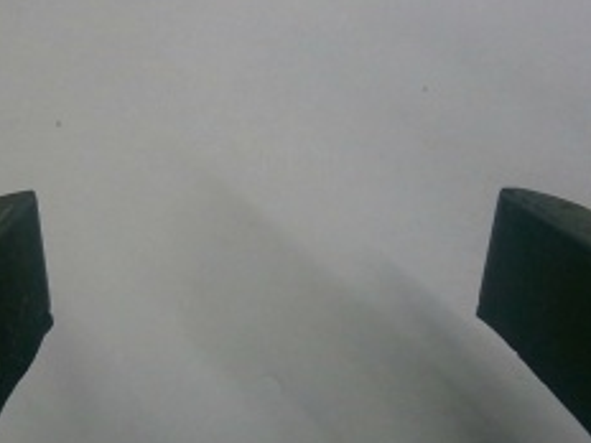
Which is further off, the point at (373, 136) or the point at (520, 316)? Tell me briefly.
I think the point at (373, 136).

Which is further off, the point at (258, 271) or the point at (312, 62)? Tell me briefly.
I think the point at (312, 62).

Which is further off, the point at (238, 8) or the point at (365, 187)? Tell me briefly.
I think the point at (238, 8).

